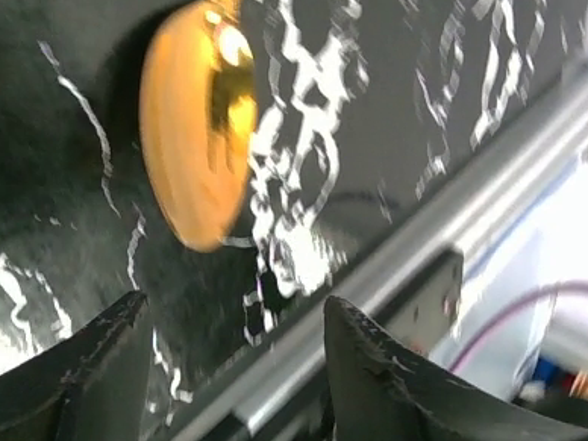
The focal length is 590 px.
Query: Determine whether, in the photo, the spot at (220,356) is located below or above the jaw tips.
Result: The spot at (220,356) appears below the jaw tips in the photo.
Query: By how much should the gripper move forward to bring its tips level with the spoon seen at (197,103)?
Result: Along the tool axis, the spoon seen at (197,103) sits beyond the tool tip by 41 millimeters.
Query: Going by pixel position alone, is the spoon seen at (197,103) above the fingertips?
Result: Yes.
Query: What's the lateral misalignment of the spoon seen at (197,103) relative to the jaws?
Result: The left/right displacement of the spoon seen at (197,103) relative to the tool tip is 12 millimeters to the left.
